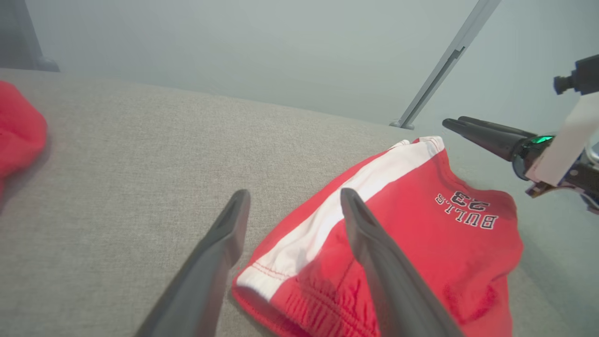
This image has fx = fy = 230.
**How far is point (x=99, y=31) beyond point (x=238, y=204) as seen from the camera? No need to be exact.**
35 centimetres.

